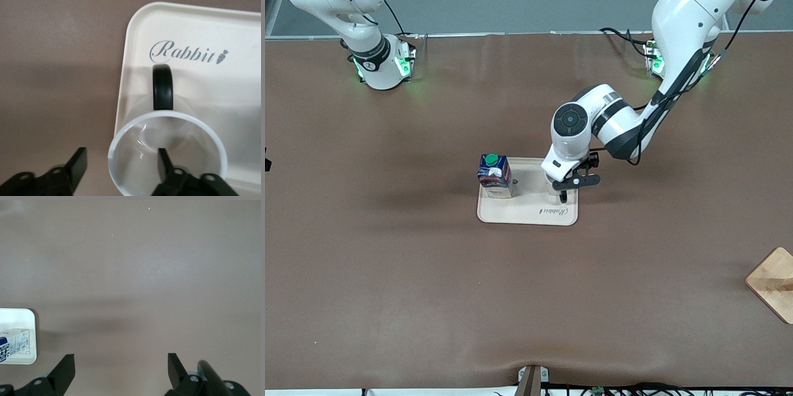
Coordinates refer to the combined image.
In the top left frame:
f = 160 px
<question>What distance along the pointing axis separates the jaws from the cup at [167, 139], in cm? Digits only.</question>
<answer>5</answer>
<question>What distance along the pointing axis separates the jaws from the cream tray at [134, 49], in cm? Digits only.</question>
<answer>3</answer>
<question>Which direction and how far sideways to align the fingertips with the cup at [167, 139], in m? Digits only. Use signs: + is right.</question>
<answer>0.06</answer>
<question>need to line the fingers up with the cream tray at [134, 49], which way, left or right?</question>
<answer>right</answer>
